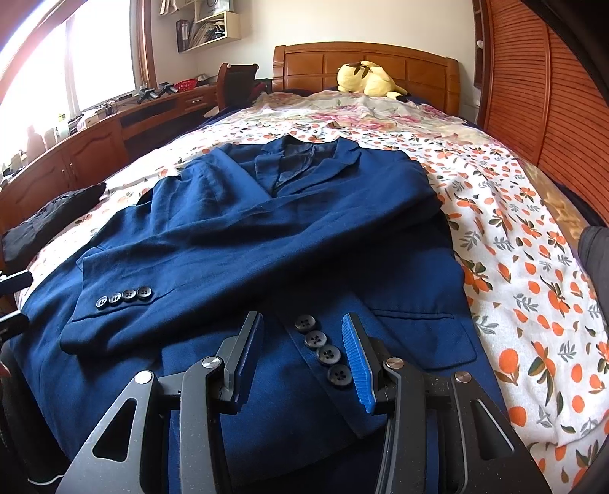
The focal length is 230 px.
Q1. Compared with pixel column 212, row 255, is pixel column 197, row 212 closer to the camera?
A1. no

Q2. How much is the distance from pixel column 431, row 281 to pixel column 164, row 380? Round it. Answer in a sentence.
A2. Going straight from pixel column 431, row 281 to pixel column 164, row 380 covers 19 cm.

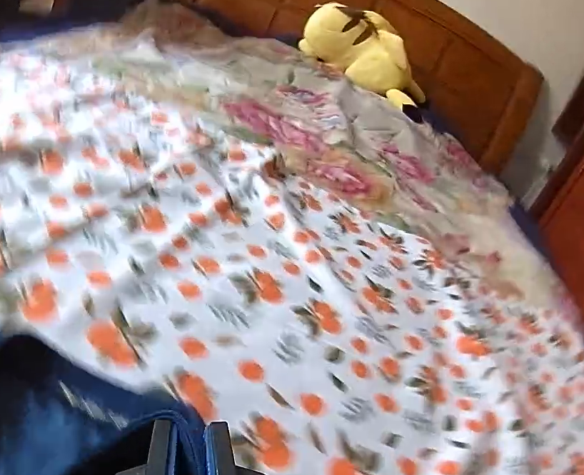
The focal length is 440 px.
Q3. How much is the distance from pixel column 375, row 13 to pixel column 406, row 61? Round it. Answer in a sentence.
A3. Going straight from pixel column 375, row 13 to pixel column 406, row 61 covers 25 cm.

